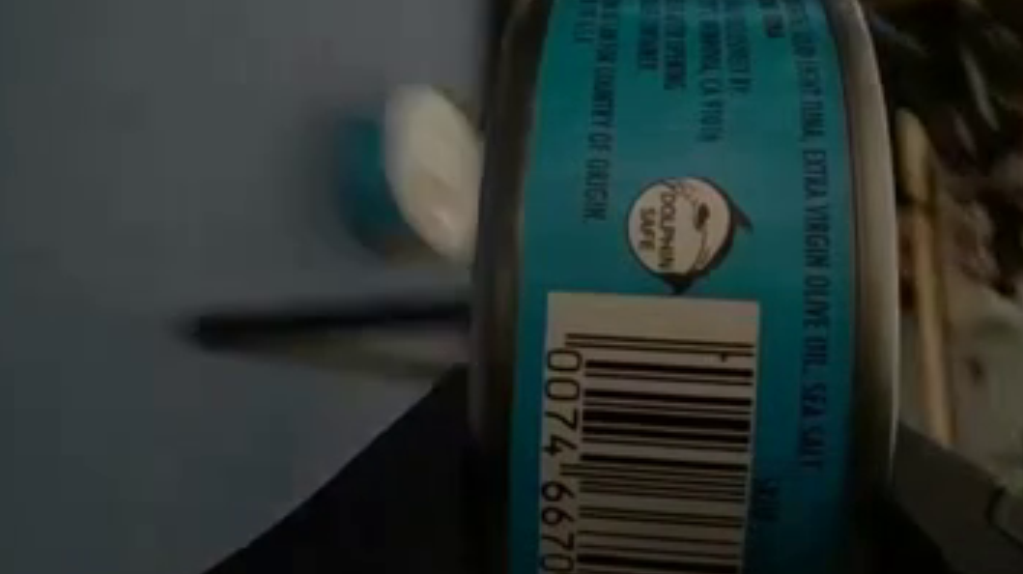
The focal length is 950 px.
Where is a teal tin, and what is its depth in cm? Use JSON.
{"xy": [688, 215], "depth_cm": 7.7}
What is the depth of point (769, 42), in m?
0.085
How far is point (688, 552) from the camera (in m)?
0.076
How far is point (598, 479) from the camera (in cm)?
7.6
